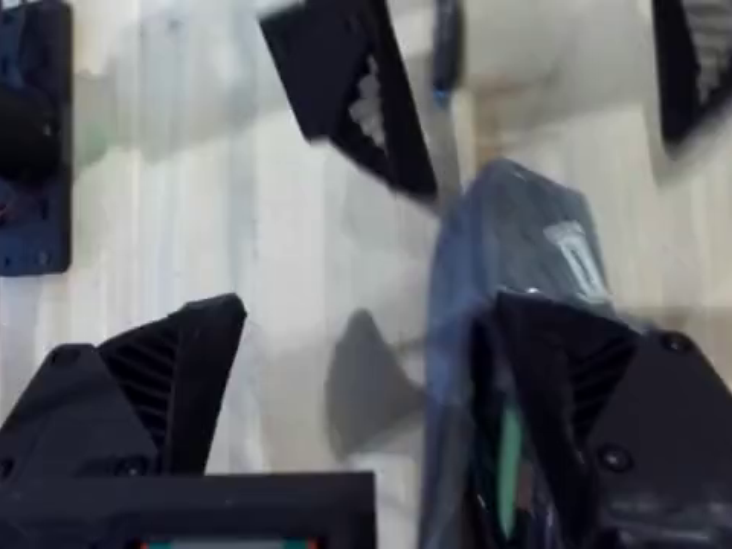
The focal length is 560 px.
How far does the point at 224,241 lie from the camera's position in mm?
357

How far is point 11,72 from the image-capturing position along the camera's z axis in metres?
0.40

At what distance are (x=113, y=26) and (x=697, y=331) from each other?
0.42m

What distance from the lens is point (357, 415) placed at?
0.32m

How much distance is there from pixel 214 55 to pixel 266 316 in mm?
176

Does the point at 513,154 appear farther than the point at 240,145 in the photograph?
No

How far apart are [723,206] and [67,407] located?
0.29 metres

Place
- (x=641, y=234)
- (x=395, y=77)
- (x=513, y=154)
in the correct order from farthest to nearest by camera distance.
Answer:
(x=513, y=154)
(x=641, y=234)
(x=395, y=77)

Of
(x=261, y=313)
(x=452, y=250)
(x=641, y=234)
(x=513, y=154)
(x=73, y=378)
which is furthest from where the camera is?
(x=261, y=313)

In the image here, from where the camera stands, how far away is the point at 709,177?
0.888 feet

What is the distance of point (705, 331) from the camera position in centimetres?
26.8

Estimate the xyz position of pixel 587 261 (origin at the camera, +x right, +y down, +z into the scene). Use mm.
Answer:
(97, -6, 245)

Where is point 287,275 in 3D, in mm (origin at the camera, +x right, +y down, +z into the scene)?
(-48, 0, 342)

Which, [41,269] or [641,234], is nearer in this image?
[641,234]

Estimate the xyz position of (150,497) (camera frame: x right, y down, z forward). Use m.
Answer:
(-0.037, 0.039, 0.097)

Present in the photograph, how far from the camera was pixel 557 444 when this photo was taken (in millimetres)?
125

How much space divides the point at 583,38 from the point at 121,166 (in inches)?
11.97

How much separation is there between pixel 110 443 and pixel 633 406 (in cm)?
11.1

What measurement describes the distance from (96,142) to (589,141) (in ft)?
1.07

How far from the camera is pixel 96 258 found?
39.0 centimetres

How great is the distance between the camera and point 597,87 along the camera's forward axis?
0.29 m

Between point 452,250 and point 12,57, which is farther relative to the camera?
point 12,57

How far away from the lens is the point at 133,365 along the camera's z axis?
0.15 m
